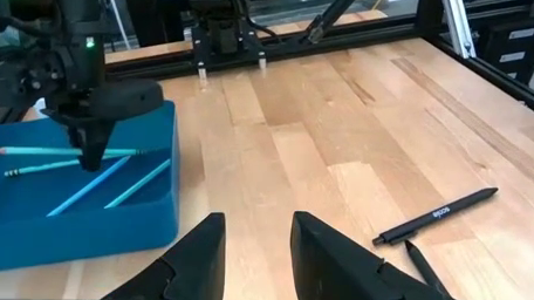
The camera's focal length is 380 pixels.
**Question:** If a divider were set up midway between the black pen at [403, 232] and the teal pencil at [124, 195], which compartment would the black pen at [403, 232] end up in, from the camera's view: left or right? Return JSON.
**Answer:** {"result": "right"}

**Question:** To line the teal pencil at [124, 195] up horizontally with the black pen at [403, 232] in the image, which way should it not slide, right or left? Return JSON.
**Answer:** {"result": "left"}

